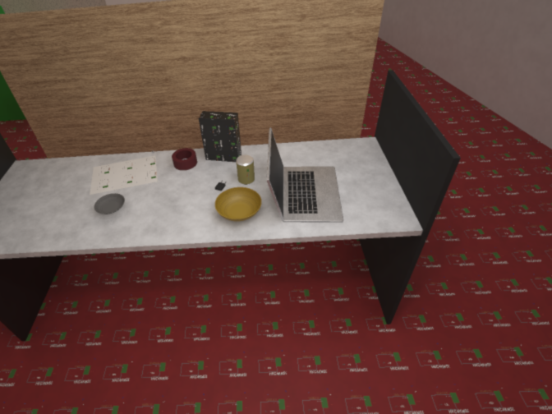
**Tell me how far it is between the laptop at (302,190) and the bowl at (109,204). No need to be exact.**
~81 cm

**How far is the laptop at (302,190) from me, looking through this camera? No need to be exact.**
I'd say 149 cm.

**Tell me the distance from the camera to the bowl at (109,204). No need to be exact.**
145 cm.

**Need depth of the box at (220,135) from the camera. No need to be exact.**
157 cm, roughly.

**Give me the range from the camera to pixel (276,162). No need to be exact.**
Pixel (276,162) sits about 144 cm away.

